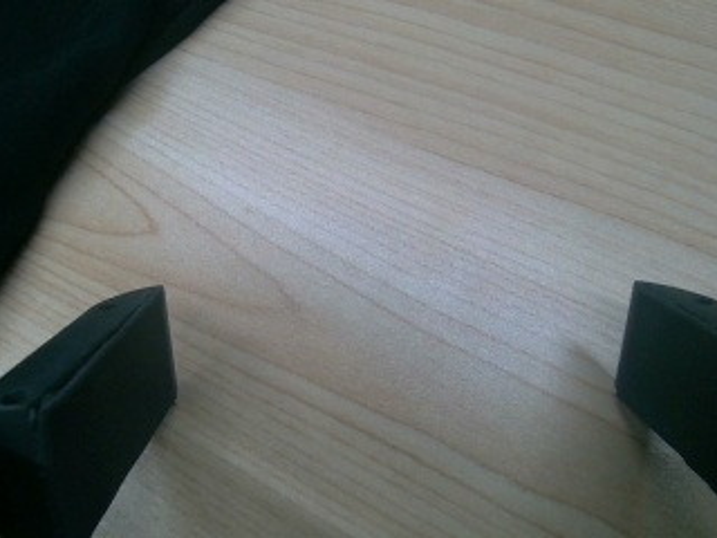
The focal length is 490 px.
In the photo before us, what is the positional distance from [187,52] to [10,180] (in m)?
0.07

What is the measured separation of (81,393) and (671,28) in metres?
0.19

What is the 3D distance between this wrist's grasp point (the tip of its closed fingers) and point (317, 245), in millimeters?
26

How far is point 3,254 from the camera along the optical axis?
12.9cm

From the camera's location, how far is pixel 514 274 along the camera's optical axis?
12.3 centimetres

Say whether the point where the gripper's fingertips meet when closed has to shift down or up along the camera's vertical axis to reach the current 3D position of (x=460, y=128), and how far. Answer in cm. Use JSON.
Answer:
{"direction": "up", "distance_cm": 4.6}

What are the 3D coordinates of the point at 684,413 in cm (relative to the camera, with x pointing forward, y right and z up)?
(7.7, 5.1, -2.3)

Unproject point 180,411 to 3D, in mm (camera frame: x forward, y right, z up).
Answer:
(113, -42, -33)

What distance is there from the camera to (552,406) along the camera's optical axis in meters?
0.11

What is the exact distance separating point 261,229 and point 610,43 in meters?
0.12

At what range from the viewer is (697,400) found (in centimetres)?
7.4

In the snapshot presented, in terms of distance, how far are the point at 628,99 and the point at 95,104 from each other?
160mm

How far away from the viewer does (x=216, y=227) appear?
130 millimetres

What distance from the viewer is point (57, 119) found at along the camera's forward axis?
14.0 centimetres

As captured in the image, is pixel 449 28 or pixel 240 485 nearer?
pixel 240 485

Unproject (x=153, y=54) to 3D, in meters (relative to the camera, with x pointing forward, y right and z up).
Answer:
(0.153, -0.065, 0.068)

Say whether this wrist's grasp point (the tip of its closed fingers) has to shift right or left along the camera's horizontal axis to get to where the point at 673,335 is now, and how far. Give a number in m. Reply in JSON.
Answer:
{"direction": "right", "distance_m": 0.044}

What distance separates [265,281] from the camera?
0.12 meters

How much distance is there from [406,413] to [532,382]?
0.03 meters

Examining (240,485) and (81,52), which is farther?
(81,52)

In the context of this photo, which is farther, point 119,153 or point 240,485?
point 119,153

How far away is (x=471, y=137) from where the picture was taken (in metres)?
0.14

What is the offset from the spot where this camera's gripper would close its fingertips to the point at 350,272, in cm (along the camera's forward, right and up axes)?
(1.2, -0.9, 0.6)

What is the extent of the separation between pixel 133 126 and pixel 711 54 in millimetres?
179

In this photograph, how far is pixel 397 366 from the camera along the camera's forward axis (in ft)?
0.38
